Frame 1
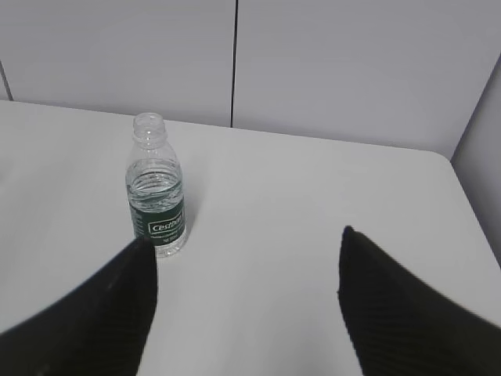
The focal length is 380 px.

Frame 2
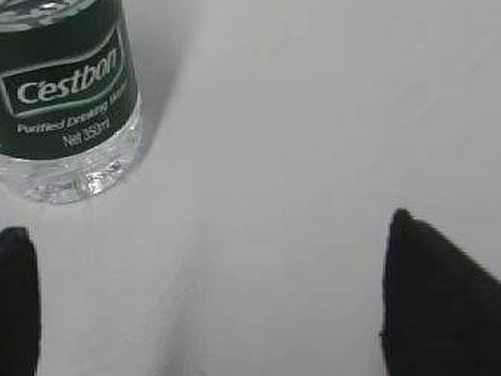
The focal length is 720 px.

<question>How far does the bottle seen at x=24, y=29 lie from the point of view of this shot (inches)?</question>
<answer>8.1 inches</answer>
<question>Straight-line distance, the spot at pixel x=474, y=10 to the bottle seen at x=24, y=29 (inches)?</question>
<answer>8.5 inches</answer>
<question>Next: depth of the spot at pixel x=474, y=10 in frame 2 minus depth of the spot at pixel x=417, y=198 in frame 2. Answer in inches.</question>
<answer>2.9 inches</answer>
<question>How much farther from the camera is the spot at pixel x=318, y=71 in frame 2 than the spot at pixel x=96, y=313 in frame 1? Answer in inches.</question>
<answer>9.3 inches</answer>
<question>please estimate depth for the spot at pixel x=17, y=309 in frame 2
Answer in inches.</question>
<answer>4.2 inches</answer>
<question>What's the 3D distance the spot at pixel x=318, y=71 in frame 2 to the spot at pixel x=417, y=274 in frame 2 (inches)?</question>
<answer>8.5 inches</answer>
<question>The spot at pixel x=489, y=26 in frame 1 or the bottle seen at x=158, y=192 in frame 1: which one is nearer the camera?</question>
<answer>The bottle seen at x=158, y=192 in frame 1</answer>
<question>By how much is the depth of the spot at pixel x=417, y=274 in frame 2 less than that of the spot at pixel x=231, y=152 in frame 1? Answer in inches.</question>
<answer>20.7 inches</answer>
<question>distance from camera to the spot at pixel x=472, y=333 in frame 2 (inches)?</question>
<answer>3.5 inches</answer>
